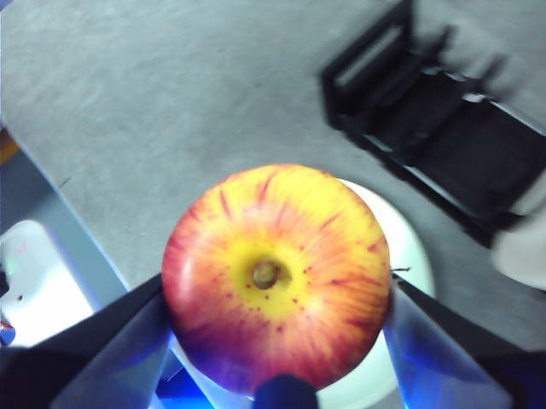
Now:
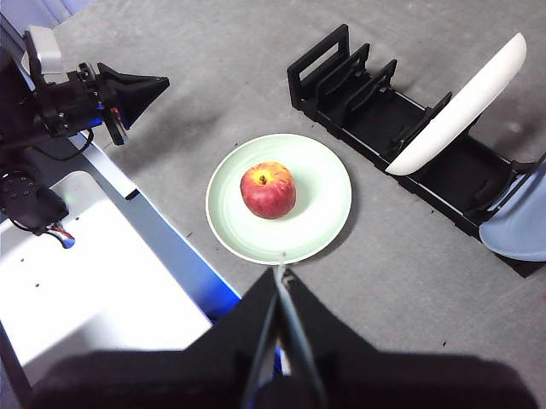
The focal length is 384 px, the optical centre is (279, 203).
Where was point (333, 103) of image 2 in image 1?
[391, 120]
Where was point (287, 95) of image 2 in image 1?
[318, 106]
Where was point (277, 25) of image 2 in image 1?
out of view
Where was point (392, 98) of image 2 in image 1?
[487, 111]
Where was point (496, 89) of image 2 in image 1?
out of view
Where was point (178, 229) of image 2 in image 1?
hidden
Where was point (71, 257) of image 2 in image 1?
hidden
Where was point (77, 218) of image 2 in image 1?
[19, 297]
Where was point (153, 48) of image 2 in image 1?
[129, 34]
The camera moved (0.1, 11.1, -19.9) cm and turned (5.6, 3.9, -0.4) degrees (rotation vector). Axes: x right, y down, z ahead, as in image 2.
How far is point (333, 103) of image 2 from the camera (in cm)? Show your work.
Match in image 1: (391, 120)
Lens distortion: small
Corrected for the turn = (391, 120) rotated by (-5.6, -3.9, 0.4) degrees = (362, 160)
Parallax in y = 160 - 103 = 57 px
Pixels from centre = 160 - 203 = -43 px
Depth = (focal length * move down - pixels from centre * move ahead) / parallax = (384 * 11.1 - (-43) * (-19.9)) / 57 = (4262.4 - 855.7) / 57 = 3406.7 / 57 = 59.8 cm
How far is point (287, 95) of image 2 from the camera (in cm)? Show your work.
Match in image 1: (318, 106)
Lens distortion: small
Corrected for the turn = (318, 106) rotated by (-5.6, -3.9, 0.4) degrees = (292, 146)
Parallax in y = 146 - 95 = 51 px
Pixels from centre = 146 - 203 = -57 px
Depth = (focal length * move down - pixels from centre * move ahead) / parallax = (384 * 11.1 - (-57) * (-19.9)) / 51 = (4262.4 - 1134.3) / 51 = 3128.1 / 51 = 61.3 cm
